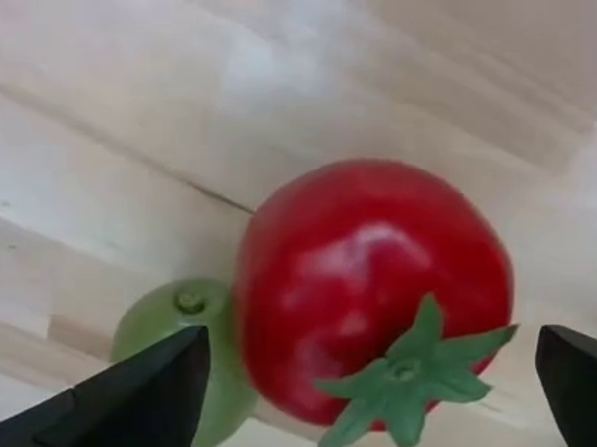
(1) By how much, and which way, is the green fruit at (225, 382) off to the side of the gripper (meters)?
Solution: Maybe 0.044 m left.
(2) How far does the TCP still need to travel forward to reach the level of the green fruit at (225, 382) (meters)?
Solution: 0.026 m or so.
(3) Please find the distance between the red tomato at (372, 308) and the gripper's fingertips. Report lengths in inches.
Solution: 0.5 in away.
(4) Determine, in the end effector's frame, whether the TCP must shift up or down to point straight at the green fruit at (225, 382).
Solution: The gripper should go down.
